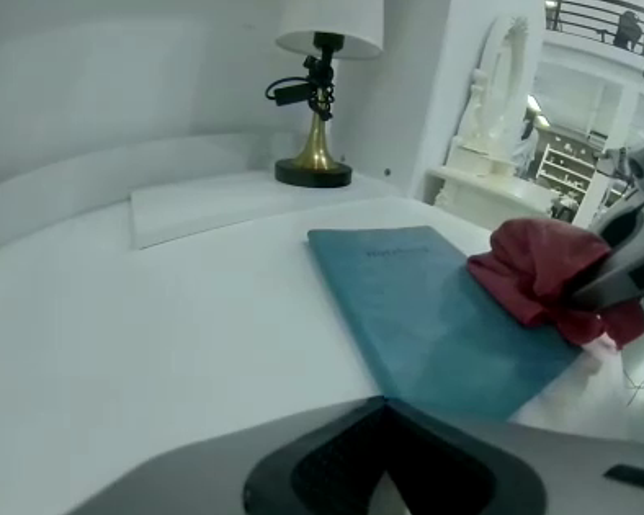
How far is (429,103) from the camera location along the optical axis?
1.135ft

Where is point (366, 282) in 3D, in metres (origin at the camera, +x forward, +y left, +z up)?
(0.181, -0.033, -0.018)

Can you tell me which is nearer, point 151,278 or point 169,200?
point 151,278

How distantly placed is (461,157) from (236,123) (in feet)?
2.857

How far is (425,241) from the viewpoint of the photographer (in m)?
0.248

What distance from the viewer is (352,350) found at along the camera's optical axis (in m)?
0.135

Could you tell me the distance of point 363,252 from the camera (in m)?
0.218

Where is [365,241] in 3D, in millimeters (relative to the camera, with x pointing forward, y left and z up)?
(236, -41, 16)

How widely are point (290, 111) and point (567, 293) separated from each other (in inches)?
21.89

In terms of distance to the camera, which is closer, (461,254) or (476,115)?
(461,254)

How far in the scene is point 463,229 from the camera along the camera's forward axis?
0.321 metres

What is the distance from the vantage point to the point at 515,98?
0.996m

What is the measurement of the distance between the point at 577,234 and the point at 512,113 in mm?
1533

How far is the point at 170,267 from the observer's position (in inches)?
7.99

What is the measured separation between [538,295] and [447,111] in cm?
91.7

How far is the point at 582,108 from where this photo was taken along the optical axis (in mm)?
2407

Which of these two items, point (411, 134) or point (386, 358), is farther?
point (411, 134)

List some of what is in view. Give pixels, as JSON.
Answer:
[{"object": "white counter", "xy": [107, 342]}]
